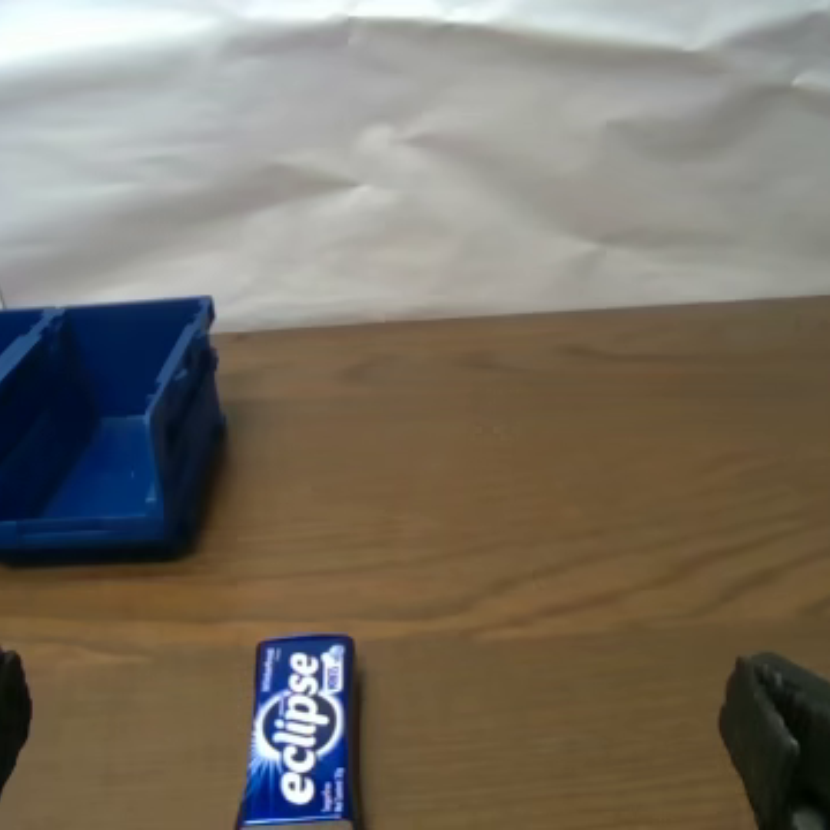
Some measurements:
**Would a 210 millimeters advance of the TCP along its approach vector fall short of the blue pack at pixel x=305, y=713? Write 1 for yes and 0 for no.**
0

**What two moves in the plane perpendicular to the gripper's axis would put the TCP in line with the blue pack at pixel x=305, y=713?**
Move 29 millimeters left and 141 millimeters down.

